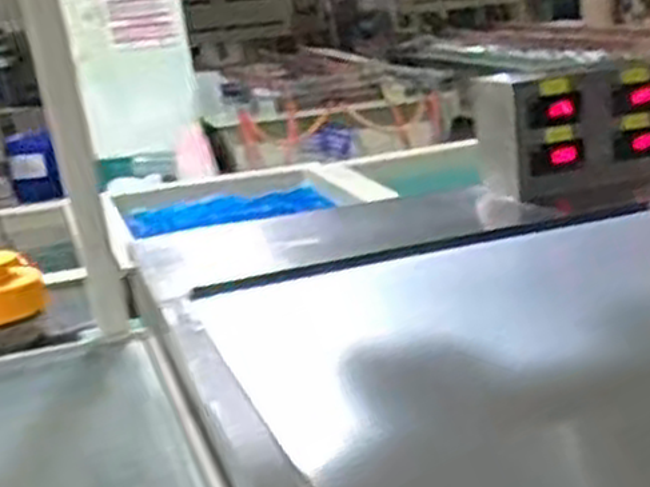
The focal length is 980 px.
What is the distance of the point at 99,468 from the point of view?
1.196 metres

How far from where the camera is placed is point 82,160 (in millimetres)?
1301

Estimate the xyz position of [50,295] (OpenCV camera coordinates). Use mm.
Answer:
(-421, 85, 1596)

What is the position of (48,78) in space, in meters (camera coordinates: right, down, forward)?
(-0.332, -0.200, 1.281)

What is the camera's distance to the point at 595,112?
1610mm

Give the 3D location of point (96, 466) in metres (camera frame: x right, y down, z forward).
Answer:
(-0.269, 0.270, 1.200)

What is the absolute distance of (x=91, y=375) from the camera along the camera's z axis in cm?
131.3

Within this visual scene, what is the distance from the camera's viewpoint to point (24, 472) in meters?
1.212

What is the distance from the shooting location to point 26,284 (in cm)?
156.8

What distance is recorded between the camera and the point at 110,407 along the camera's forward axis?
4.158 feet

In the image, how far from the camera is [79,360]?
133.3cm

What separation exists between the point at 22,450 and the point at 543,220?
2.708 feet

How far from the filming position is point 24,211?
2.808 m
